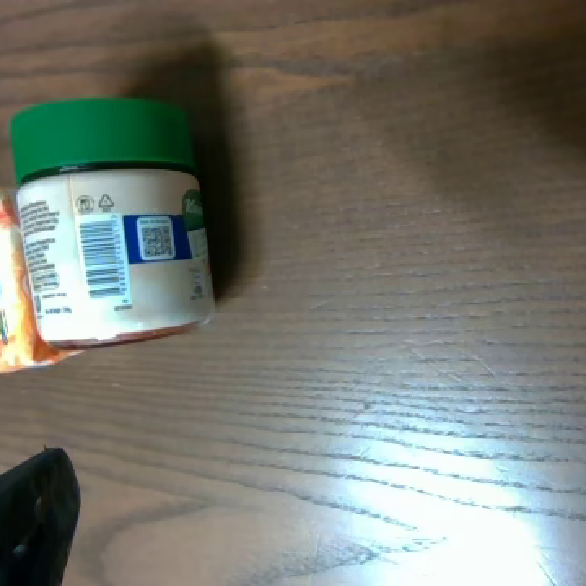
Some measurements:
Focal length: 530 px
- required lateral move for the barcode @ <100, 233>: Left.
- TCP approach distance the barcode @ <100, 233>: 0.097 m.
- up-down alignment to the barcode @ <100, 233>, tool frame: 0.015 m up.
